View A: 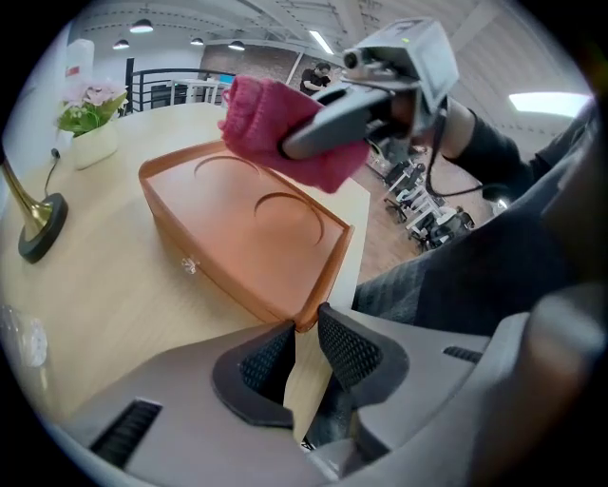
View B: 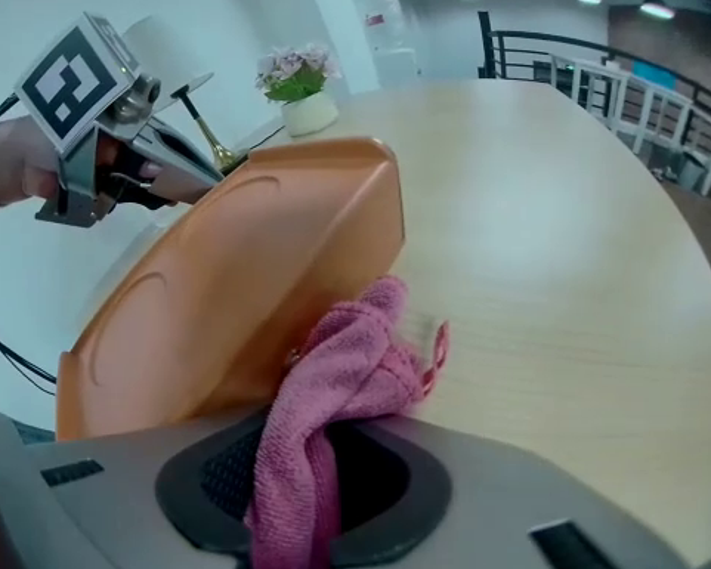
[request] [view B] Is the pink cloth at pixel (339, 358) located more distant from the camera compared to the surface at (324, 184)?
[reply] No.
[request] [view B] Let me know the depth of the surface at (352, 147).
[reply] 12.8 centimetres.
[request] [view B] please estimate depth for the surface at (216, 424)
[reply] 6.3 centimetres.
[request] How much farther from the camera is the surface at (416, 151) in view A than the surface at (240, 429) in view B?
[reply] 6.9 centimetres.
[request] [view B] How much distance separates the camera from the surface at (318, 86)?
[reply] 37.6 centimetres.
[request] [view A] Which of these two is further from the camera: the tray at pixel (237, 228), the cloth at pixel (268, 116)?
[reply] The tray.
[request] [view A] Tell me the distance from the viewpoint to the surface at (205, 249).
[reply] 10.0 centimetres.
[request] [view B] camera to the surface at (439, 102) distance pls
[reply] 38.4 centimetres.
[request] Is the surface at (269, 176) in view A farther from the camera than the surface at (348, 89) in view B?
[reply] No.
